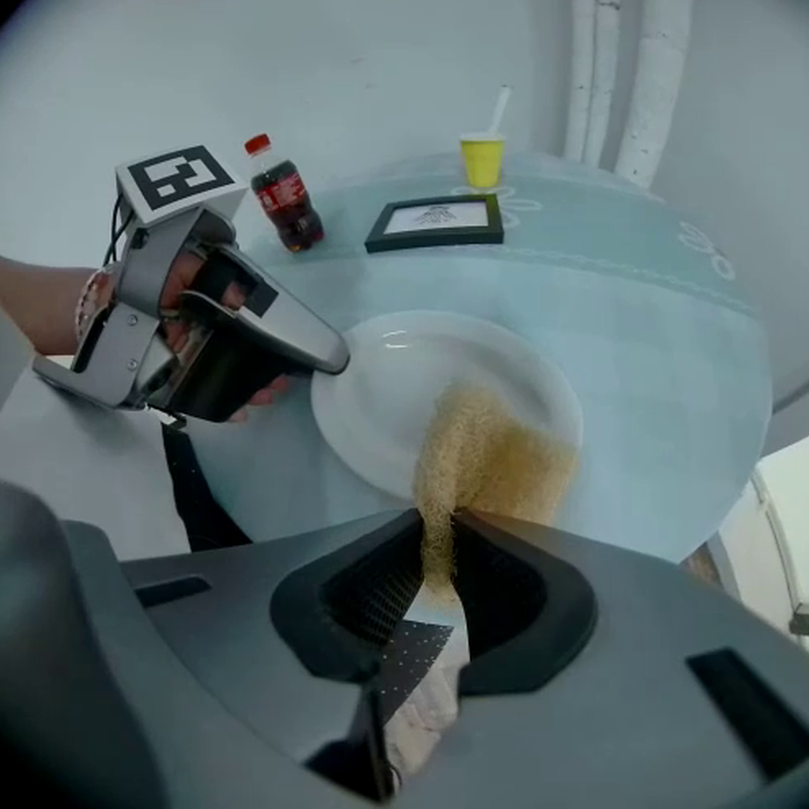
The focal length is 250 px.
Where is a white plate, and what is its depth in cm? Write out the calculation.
Location: (372, 411)
Opposite edges: (321, 430), (547, 359)
Size in pixels = √((547 − 321)² + (430 − 359)²) = 237 px
Real size ≈ 15.0 cm
Distance from the camera = focal length × real size ÷ size in pixels = 250 × 15.0 ÷ 237 = 15.8 cm
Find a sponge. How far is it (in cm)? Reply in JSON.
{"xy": [480, 460], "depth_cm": 11.4}
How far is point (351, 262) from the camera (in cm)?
25.7
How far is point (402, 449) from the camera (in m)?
0.144
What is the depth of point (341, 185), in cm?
42.9
